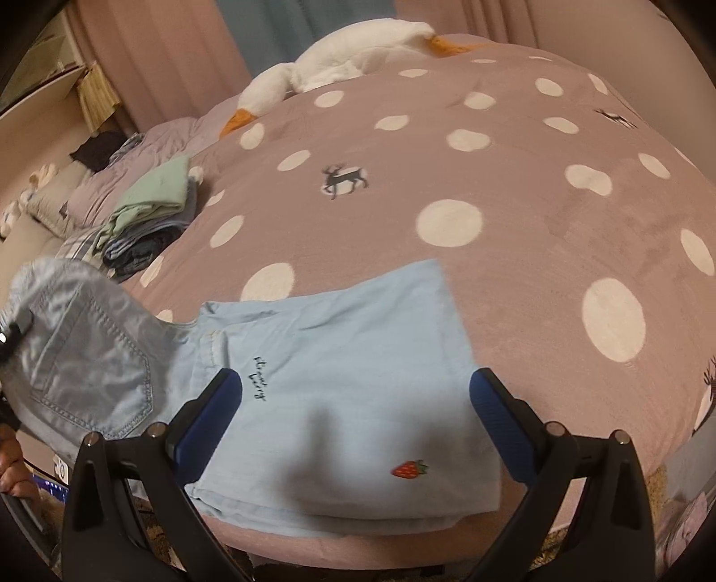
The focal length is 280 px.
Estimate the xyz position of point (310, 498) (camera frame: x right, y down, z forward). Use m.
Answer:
(-0.032, 0.138, 0.144)

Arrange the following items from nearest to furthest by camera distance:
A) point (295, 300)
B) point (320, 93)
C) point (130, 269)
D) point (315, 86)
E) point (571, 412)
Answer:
1. point (571, 412)
2. point (295, 300)
3. point (130, 269)
4. point (320, 93)
5. point (315, 86)

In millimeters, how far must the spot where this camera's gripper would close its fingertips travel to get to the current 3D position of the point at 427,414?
66

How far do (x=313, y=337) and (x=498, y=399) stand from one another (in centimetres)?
15.7

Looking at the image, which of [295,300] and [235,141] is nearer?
[295,300]

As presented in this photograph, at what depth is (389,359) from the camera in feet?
0.615

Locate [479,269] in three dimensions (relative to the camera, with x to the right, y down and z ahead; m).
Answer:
(0.100, -0.020, 0.209)

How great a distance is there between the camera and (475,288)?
0.201 metres

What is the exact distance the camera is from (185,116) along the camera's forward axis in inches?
41.43

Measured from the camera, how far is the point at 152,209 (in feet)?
1.287

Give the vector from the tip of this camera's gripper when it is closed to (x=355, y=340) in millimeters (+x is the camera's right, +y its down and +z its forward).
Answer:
(-3, -1, 75)

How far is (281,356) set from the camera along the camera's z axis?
215mm

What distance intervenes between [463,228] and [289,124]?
1.549ft

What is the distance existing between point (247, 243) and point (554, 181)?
397 mm

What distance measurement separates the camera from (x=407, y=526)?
0.394 feet

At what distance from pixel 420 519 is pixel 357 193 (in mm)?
339

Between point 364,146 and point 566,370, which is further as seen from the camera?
point 364,146

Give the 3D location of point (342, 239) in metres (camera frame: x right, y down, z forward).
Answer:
(-0.016, -0.056, 0.285)

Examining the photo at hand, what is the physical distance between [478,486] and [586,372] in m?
0.104

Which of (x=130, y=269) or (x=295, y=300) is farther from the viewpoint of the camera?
(x=130, y=269)

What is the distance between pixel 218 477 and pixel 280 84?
0.922 metres

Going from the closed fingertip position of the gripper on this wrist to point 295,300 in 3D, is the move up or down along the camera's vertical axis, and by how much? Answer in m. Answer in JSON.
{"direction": "up", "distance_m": 0.030}

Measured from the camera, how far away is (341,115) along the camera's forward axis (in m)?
0.480

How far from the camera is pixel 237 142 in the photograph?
531 millimetres

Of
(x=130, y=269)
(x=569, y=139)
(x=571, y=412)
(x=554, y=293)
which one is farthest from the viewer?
(x=130, y=269)

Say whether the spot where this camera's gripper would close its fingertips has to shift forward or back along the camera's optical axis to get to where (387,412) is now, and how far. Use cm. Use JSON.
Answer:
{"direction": "forward", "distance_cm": 3.8}

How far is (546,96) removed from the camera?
36.0cm
